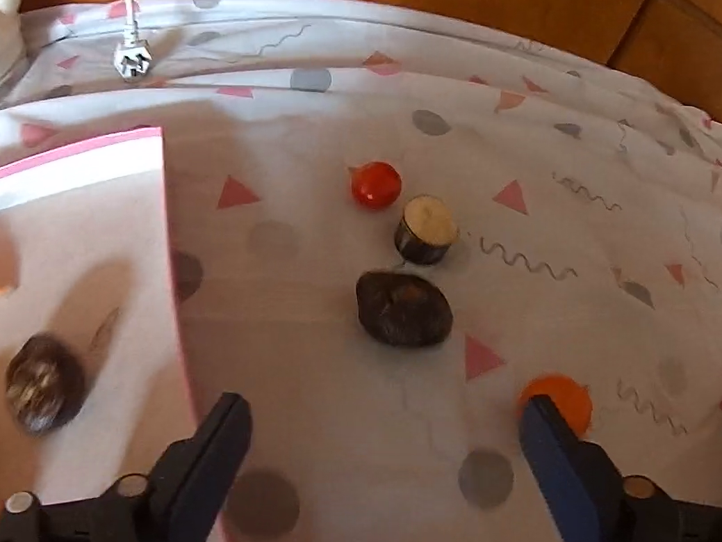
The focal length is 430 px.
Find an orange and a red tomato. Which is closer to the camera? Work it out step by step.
Orange: pixel (568, 396), depth ≈ 18.1 cm
Red tomato: pixel (375, 182), depth ≈ 24.3 cm
Depths: 18.1 < 24.3
Closer to the camera: orange
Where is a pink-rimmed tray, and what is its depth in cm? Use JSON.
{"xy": [70, 227], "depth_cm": 19.5}
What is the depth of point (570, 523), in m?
0.073
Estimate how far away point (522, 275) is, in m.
0.256
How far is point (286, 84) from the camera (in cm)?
28.3
